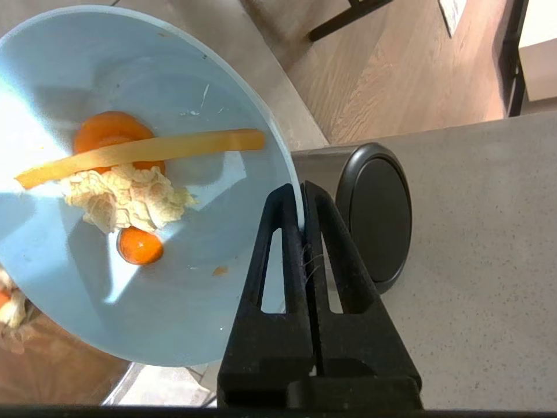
how far apart the point at [465, 75] and the point at [262, 39]
Report lengths in centimetres.
189.1
Say whether the point at [440, 342] sits closer to the lens than the point at [465, 75] does. Yes or no?
yes
How far does the camera sit from the point at [494, 240] in centimetres?
57.0
quick q: the point at [304, 92] farther from cam than the point at [487, 296]? Yes or no?
yes
Identify whichever of the point at [262, 39] and the point at [539, 170] lies farther from the camera.
point at [262, 39]
need distance the point at [440, 342] to the point at [494, 240]
Report lengths in centimetres.
18.2
The point at [304, 92] to the point at [487, 296], how far in centimetres?
74.0
